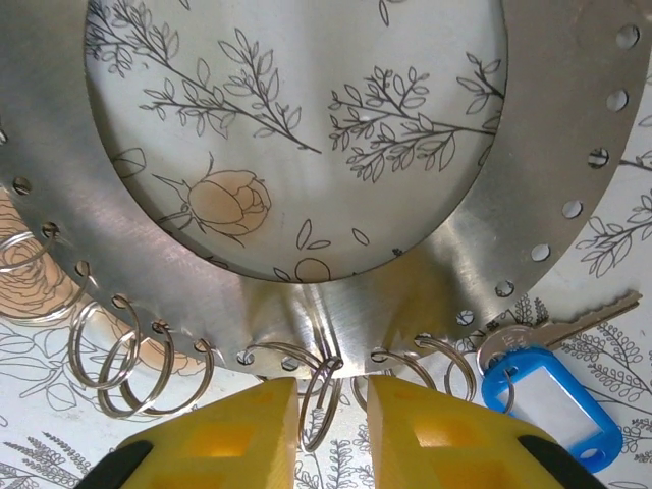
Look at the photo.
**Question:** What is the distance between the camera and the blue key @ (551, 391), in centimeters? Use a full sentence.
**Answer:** From where the picture was taken, the blue key @ (551, 391) is about 10.4 cm away.

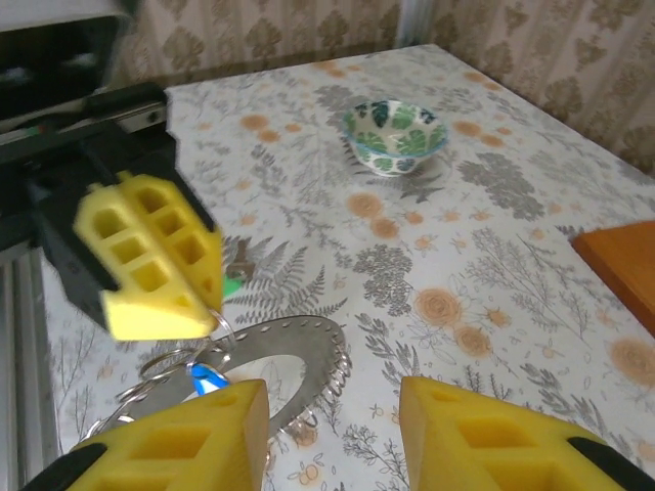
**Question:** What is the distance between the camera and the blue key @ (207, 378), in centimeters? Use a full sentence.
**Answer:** From where the picture was taken, the blue key @ (207, 378) is about 15.4 cm away.

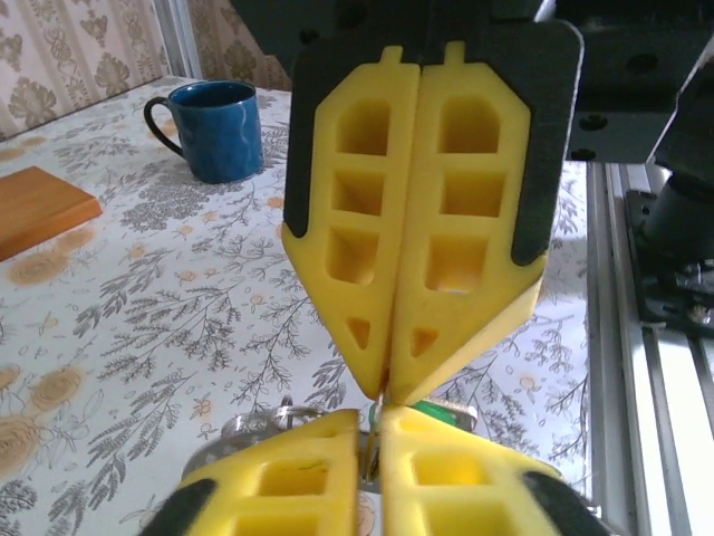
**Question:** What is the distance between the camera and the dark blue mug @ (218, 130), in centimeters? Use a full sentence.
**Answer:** From where the picture was taken, the dark blue mug @ (218, 130) is about 43.0 cm away.

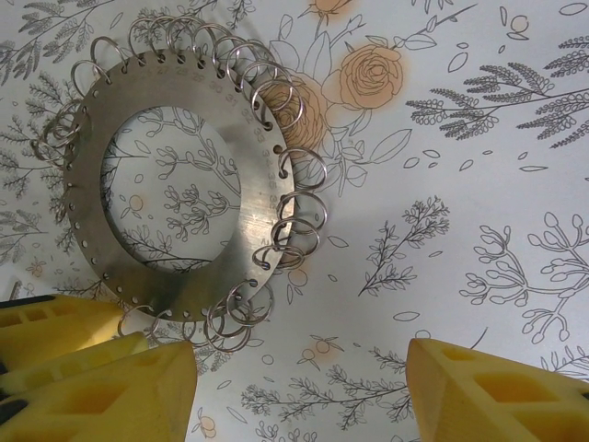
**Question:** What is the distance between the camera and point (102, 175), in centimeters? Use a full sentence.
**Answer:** From where the picture was taken, point (102, 175) is about 20.2 cm away.

